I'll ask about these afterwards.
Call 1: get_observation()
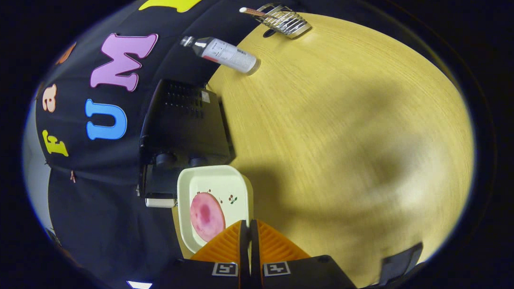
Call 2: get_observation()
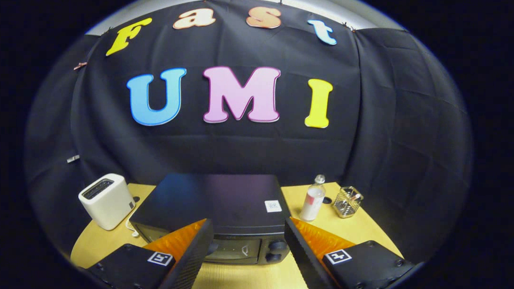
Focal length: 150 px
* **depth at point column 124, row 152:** 63.5 cm
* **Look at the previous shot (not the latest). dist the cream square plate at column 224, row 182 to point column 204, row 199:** 4.9 cm
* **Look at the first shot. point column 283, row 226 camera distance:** 21.3 cm
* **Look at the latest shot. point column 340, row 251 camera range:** 6.1 cm
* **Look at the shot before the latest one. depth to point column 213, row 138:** 29.7 cm
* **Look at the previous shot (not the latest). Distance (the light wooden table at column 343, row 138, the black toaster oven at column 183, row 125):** 26.3 cm
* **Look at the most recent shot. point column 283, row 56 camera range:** 68.3 cm
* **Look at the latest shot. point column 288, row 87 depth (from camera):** 73.4 cm
